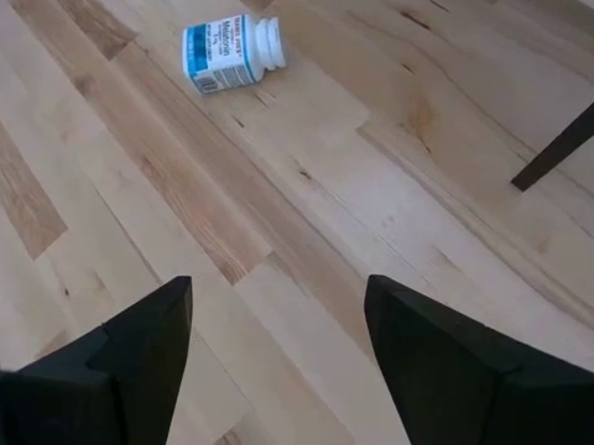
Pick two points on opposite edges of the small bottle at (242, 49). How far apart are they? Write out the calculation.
Real span: about 8.4 cm
Edge pixels: (182, 62), (281, 42)
Span in pixels = sqrt((281 - 182)^2 + (62 - 42)^2) = 101 px
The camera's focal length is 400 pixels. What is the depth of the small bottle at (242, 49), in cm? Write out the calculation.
Distance = focal length * real span / span in pixels = 400 * 8.4 / 101 = 33.3 cm
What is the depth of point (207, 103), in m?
0.37
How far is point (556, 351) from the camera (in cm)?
25.3
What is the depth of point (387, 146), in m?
0.31
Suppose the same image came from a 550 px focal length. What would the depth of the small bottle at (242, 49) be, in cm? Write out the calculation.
Distance = focal length * real span / span in pixels = 550 * 8.4 / 101 = 45.7 cm
